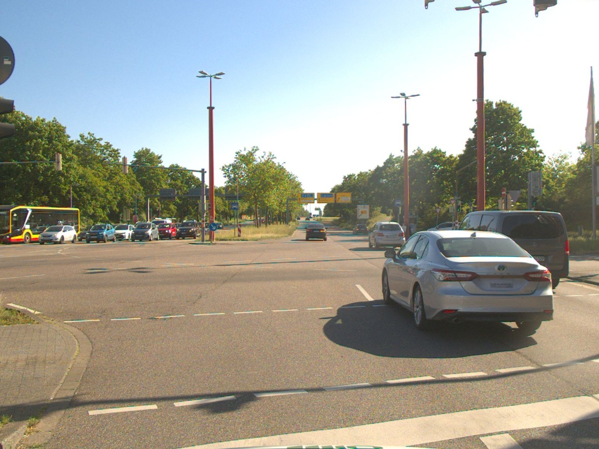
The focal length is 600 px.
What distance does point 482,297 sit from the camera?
7.79 m

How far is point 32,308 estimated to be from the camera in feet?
36.4

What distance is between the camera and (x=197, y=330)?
8.93 meters

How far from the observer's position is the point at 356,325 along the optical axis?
9501 millimetres

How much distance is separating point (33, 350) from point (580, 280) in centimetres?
1445

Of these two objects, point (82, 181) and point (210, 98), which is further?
point (82, 181)

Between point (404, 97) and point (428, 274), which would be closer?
point (428, 274)

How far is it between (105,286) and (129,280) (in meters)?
1.63

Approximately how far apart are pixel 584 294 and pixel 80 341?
10.8 metres

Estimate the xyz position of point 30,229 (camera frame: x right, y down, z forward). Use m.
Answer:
(-24.08, 0.41, 54.28)

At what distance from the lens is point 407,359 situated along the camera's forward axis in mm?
7031

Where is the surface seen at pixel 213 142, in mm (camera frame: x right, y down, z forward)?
(-6793, -6209, 47968)

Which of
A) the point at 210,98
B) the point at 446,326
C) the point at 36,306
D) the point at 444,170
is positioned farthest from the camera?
the point at 444,170

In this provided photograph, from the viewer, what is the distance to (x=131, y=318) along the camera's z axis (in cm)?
1000

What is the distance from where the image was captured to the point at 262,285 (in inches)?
589

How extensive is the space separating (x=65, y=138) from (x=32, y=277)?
175 feet

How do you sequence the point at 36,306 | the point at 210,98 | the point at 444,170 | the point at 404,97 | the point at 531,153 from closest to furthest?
1. the point at 36,306
2. the point at 210,98
3. the point at 404,97
4. the point at 531,153
5. the point at 444,170

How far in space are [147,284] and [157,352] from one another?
7.88 m

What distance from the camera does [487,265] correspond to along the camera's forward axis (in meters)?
7.84

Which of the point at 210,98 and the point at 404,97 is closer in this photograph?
the point at 210,98

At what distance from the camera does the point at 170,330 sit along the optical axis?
29.3ft

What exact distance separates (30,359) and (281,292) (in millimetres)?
7038

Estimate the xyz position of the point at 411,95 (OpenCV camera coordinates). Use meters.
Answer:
(10.20, -11.17, 54.87)
